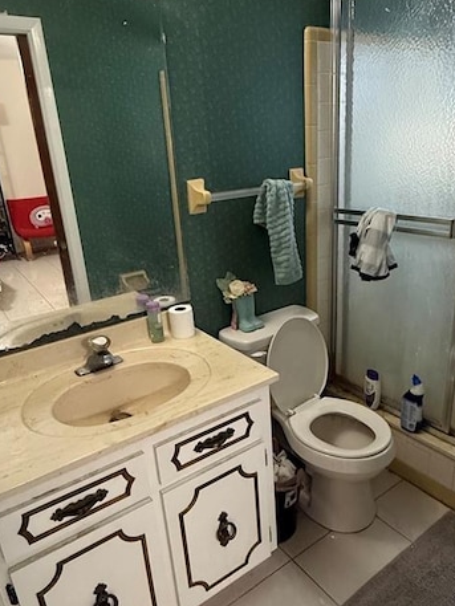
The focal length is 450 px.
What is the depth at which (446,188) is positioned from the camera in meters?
1.66

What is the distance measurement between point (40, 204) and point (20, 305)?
0.98 feet

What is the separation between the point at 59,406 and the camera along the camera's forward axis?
1.23 meters

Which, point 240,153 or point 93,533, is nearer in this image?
point 93,533

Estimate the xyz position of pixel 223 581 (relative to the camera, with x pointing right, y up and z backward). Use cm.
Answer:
(-1, -84, -133)

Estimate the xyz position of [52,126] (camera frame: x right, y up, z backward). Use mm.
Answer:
(-492, 496, -1294)

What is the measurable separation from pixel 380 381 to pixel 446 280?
575 mm

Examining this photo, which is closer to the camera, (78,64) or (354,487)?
(78,64)

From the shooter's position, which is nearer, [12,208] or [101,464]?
[101,464]

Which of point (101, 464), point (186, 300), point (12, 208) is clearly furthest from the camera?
point (186, 300)

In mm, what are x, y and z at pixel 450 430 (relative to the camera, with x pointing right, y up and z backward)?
(928, -532, -1818)

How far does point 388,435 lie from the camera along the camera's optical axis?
160 centimetres

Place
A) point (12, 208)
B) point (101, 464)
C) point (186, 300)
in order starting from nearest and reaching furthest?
point (101, 464) < point (12, 208) < point (186, 300)

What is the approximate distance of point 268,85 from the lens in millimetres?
1670

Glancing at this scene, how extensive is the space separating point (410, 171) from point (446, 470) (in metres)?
1.20

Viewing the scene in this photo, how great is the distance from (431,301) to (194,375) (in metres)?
1.08

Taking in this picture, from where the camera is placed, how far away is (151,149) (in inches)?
57.7

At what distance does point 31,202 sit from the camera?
1.30 m

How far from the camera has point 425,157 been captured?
1700 mm

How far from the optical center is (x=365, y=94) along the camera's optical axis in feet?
6.01

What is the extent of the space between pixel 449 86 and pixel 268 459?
1.43 meters

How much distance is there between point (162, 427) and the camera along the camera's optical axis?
1069 millimetres

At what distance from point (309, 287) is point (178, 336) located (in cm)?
75
